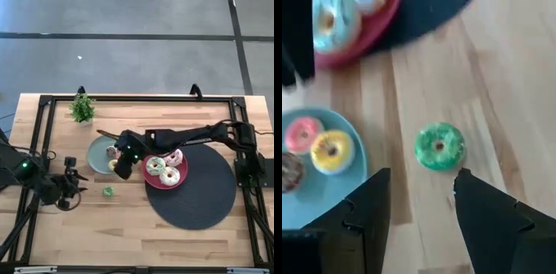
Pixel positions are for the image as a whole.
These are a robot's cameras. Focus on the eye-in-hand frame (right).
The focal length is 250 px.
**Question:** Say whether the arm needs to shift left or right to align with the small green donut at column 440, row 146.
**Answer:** Pretty sure it's right.

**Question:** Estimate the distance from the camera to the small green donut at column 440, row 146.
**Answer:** The small green donut at column 440, row 146 sits about 237mm away.

